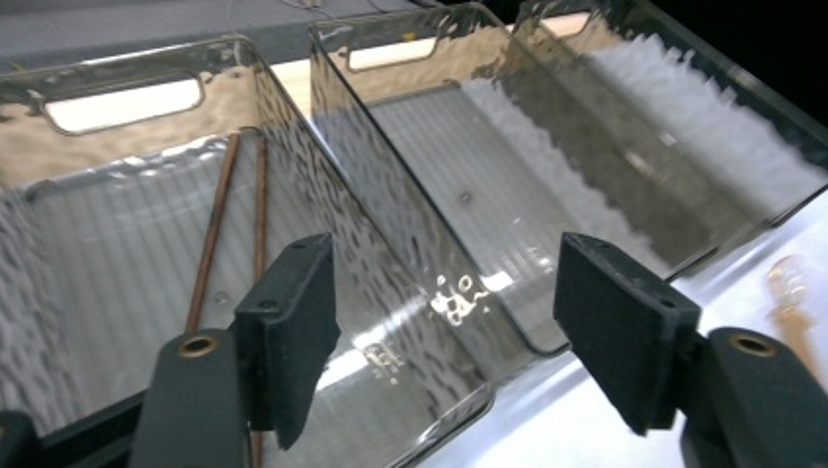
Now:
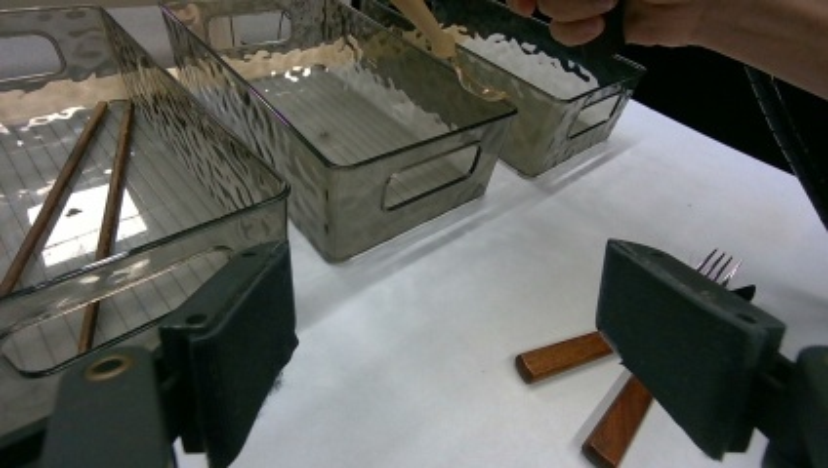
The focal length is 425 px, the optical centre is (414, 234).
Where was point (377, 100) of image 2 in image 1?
[521, 147]
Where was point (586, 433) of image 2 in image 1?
out of view
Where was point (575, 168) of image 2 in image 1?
[732, 264]
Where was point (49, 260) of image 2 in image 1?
hidden
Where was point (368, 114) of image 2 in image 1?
[508, 163]
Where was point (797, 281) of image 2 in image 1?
out of view
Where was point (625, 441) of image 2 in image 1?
out of view
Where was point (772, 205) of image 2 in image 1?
out of view
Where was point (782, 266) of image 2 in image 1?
out of view
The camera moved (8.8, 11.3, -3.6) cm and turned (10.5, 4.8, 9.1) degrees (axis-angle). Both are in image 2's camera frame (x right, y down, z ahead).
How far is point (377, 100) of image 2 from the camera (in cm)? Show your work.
In image 1: (521, 147)
Lens distortion: small
With the camera's turn undone = (521, 147) rotated by (-10.5, -4.8, -9.1) degrees = (474, 214)
Disparity in y = 214 - 100 = 114 px
Pixels from centre = 214 - 234 = -20 px
Depth = (focal length · move down - pixels from centre · move ahead) / disparity = (425 · 11.3 - (-20) · (-3.6)) / 114 = (4802.5 - 72) / 114 = 4730.5 / 114 = 41.5 cm
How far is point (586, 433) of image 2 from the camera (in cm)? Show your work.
In image 1: out of view, so can't triangulate
Depth ≈ 21.6 cm
